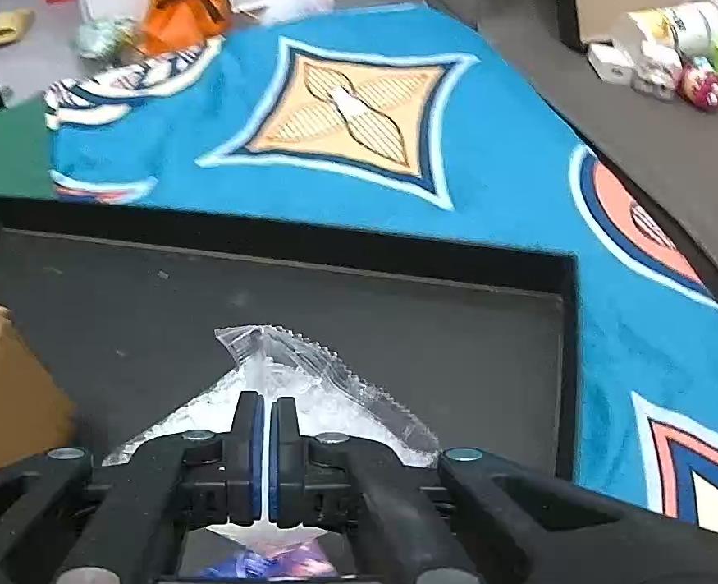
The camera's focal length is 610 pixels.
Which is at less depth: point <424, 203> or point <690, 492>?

The closer one is point <690, 492>.

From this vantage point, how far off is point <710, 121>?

It's about 521 mm away.

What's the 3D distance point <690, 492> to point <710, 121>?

413 mm or so.

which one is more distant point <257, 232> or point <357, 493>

That's point <257, 232>.

